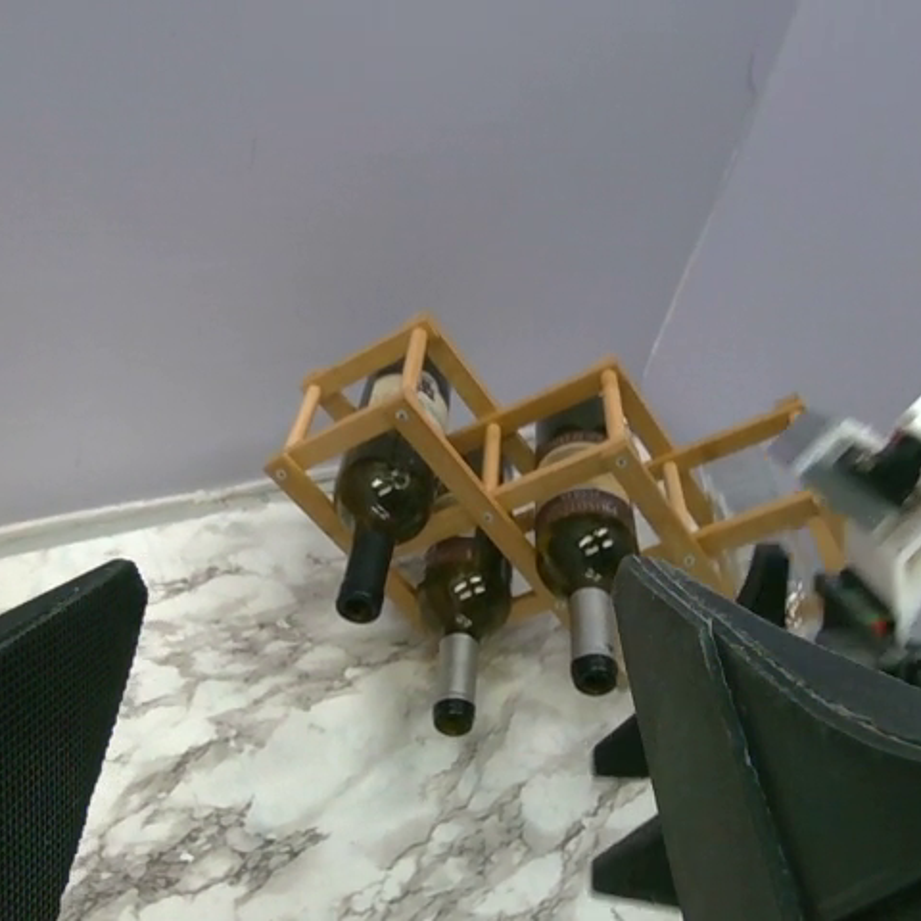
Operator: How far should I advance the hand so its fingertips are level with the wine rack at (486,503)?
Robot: 28.3 cm
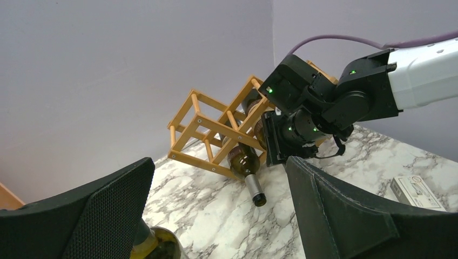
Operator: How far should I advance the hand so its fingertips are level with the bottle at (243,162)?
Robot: 21.3 cm
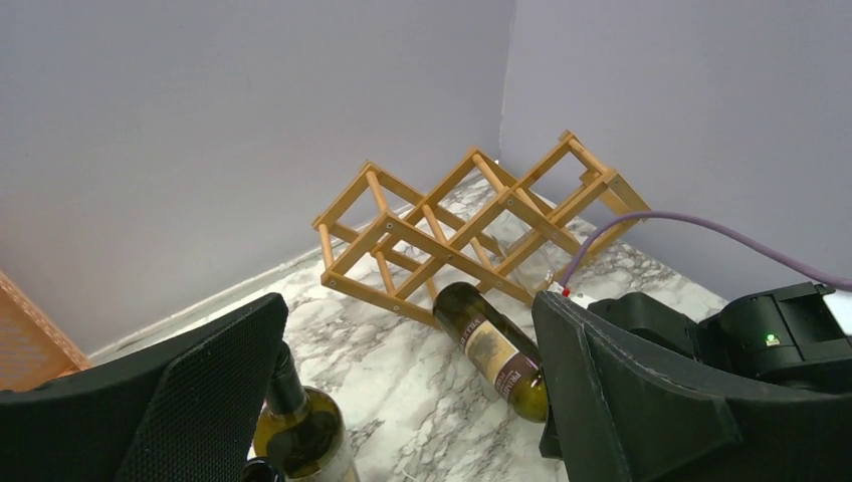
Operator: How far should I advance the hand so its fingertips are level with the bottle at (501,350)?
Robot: 15.1 cm
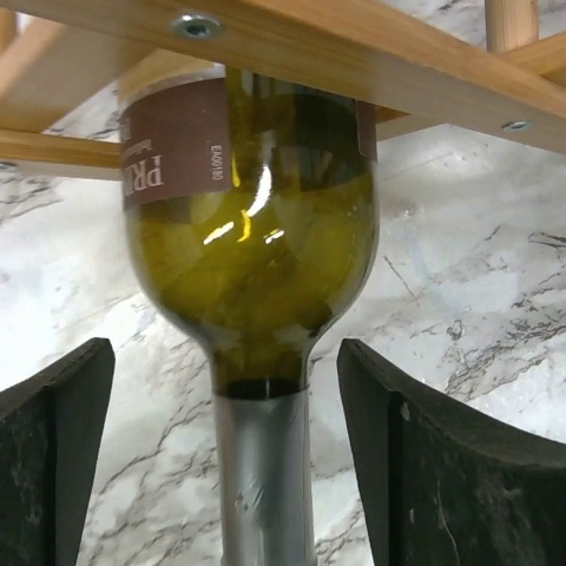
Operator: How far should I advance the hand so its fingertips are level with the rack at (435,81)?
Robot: 1.4 cm
